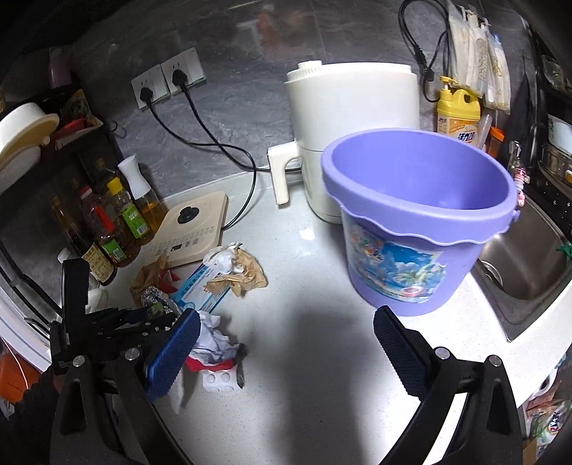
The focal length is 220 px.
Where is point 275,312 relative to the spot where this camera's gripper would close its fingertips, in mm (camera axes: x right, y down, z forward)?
(-14, 50, 144)

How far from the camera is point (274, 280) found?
31.2 cm

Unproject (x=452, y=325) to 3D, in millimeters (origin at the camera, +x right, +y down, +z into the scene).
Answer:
(198, 95, 191)

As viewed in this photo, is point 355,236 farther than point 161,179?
No

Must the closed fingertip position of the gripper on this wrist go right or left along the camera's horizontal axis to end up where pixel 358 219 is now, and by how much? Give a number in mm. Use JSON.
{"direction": "right", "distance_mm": 56}

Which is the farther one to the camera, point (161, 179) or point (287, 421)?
point (161, 179)

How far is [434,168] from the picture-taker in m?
0.224

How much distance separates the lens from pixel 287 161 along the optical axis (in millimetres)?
359

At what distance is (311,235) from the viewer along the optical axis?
36.6 centimetres

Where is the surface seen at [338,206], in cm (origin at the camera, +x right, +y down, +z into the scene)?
(8.1, -5.9, 32.8)

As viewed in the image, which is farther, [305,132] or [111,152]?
[111,152]

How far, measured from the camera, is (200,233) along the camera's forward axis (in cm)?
39.6

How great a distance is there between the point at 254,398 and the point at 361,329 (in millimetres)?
143

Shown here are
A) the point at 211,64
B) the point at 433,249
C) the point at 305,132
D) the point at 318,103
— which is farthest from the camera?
the point at 211,64

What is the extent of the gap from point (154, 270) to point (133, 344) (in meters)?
0.207

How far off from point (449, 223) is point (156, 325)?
29.9 cm

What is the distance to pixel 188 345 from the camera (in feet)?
0.298

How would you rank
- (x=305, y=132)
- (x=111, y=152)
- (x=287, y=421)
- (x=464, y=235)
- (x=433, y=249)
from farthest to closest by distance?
(x=111, y=152) > (x=305, y=132) > (x=287, y=421) > (x=433, y=249) > (x=464, y=235)

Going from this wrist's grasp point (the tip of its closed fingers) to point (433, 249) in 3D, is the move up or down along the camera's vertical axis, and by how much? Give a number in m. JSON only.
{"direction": "up", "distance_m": 0.033}

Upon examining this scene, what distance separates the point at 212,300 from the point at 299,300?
121 mm

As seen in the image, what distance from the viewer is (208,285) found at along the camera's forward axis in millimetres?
277

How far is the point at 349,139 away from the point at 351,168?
3.4 cm

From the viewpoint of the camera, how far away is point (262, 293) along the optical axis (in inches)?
11.78

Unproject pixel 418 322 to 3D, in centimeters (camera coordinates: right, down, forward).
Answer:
(15.6, 9.1, 21.1)

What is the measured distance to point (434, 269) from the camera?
0.144 meters

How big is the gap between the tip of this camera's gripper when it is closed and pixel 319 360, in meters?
0.128

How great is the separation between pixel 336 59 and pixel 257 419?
2.037 feet
